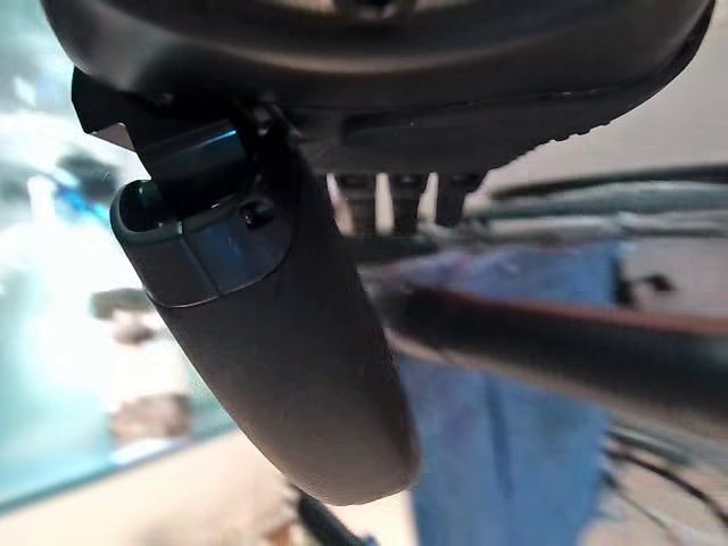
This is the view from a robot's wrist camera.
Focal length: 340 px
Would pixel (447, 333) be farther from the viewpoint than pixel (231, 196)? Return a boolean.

true

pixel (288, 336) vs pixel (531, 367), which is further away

pixel (531, 367)

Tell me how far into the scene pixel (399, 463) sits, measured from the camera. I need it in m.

roughly 0.096 m

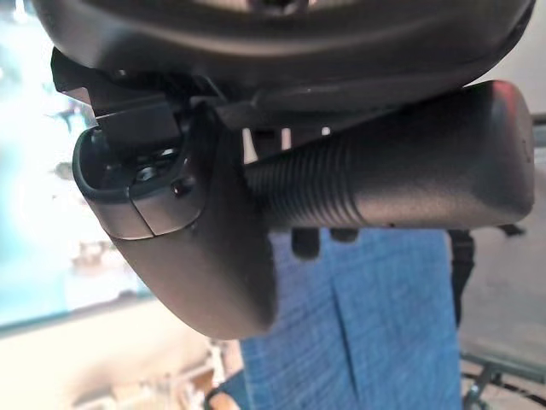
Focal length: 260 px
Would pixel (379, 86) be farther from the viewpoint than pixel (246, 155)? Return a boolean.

false

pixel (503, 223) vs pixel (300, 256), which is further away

pixel (300, 256)

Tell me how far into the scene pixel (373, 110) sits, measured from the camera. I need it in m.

roughly 0.072 m

